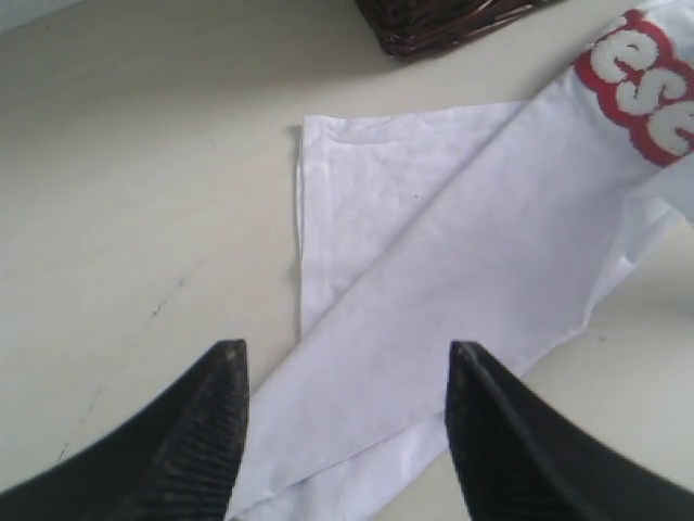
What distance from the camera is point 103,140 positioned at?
479mm

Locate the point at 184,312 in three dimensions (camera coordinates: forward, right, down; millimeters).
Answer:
(402, -120, 57)

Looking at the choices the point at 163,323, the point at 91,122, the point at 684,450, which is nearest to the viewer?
the point at 684,450

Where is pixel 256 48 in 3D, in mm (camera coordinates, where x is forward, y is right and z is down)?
(505, -83, -176)

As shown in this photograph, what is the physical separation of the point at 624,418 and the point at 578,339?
0.054 meters

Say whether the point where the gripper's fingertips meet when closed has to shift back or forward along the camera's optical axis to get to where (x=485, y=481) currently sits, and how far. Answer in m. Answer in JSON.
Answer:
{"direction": "back", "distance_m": 0.026}

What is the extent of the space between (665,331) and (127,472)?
1.238 feet

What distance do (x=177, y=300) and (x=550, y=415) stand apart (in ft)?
1.179

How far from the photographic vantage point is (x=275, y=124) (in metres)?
0.466

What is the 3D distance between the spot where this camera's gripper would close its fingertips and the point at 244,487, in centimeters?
25.2

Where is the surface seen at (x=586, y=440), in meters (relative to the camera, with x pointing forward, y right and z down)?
(0.079, 0.035, 0.030)

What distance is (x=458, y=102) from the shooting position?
454mm

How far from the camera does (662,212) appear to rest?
0.386 m

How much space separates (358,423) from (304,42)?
0.342 metres

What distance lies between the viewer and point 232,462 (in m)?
0.107

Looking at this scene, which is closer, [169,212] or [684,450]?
[684,450]

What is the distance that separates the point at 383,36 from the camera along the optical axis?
46.3 cm

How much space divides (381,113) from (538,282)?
0.629ft

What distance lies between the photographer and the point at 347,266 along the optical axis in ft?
1.310

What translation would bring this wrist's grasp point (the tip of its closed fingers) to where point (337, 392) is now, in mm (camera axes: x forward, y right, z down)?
(236, -7, 72)

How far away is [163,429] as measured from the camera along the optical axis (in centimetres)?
7.9

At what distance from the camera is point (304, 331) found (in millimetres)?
383

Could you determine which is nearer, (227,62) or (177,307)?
(177,307)

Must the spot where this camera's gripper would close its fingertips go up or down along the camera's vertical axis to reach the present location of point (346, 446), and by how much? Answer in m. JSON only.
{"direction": "down", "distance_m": 0.101}

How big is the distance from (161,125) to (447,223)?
0.269 metres

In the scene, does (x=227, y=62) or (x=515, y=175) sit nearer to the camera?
(x=515, y=175)

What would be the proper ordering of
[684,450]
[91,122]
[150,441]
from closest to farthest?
[150,441], [684,450], [91,122]
